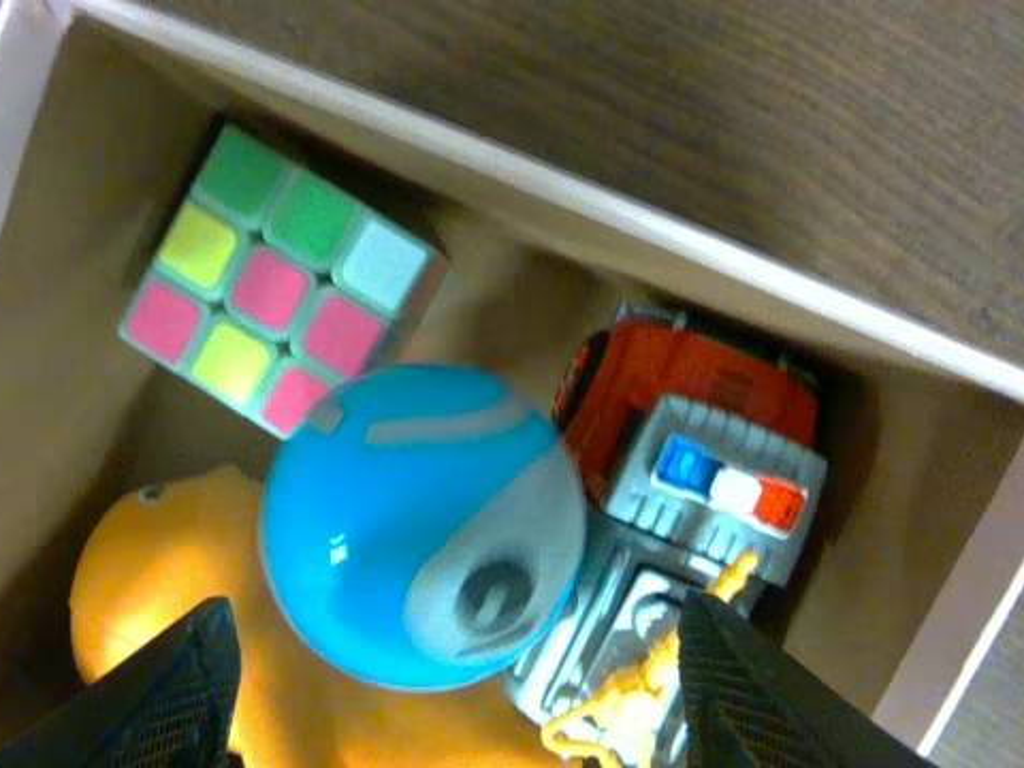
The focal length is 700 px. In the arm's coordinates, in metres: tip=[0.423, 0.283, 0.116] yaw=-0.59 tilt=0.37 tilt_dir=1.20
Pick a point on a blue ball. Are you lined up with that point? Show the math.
Blue ball: at (425, 491)
Going straight down, the gripper lands at: (450, 577)
Offset right in the image ~ -0.005 m
Offset up in the image ~ 0.015 m
Image right, in the arm's axes = (cos(yaw), sin(yaw)) = (cos(-0.59), sin(-0.59)) = (0.831, -0.556)
Image up, in the arm's axes = (-sin(yaw), cos(yaw)) = (0.556, 0.831)
Move = offset right * image right + offset up * image up = -0.005 * (0.831, -0.556) + 0.015 * (0.556, 0.831) = (0.004, 0.015) m
Target = tip + move = (0.423, 0.283) + (0.004, 0.015) = (0.427, 0.298) m
Distance to move = sqrt(0.004**2 + 0.015**2) = 0.016 m
Lined up (within 0.02 m)? 0.016 < 0.02, so yes
